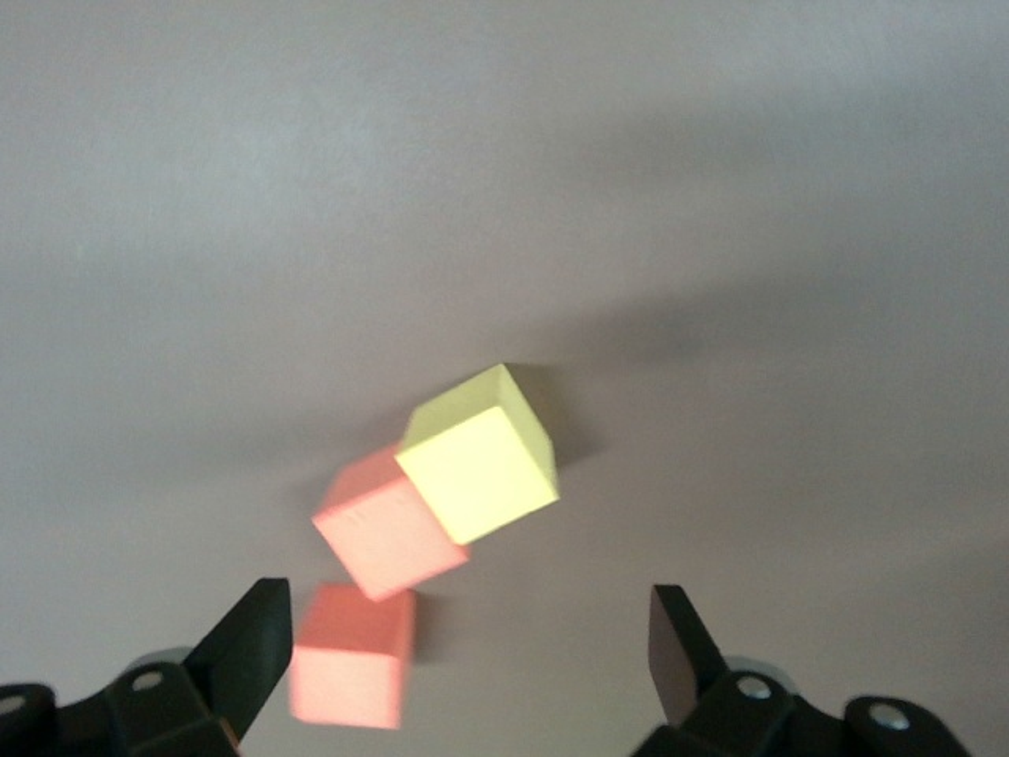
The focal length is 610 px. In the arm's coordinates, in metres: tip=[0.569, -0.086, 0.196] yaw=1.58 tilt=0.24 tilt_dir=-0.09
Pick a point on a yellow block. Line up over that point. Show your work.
Yellow block: at (476, 454)
Where the gripper would land: (494, 420)
Offset right in the image ≈ -0.009 m
Offset up in the image ≈ -0.018 m
Image right, in the arm's axes = (cos(yaw), sin(yaw)) = (cos(1.58), sin(1.58)) = (-0.009, 1.000)
Image up, in the arm's axes = (-sin(yaw), cos(yaw)) = (-1.000, -0.009)
Move = offset right × image right + offset up × image up = -0.009 × (-0.009, 1.000) + (-0.018) × (-1.000, -0.009) = (0.018, -0.009) m
New position = tip + move = (0.569, -0.086) + (0.018, -0.009) = (0.587, -0.095) m
Length of the move = √(0.018² + (-0.009)²) = 0.02012 m
Lined up to begin with (within 0.02 m)? 0.02012 ≥ 0.02, so no
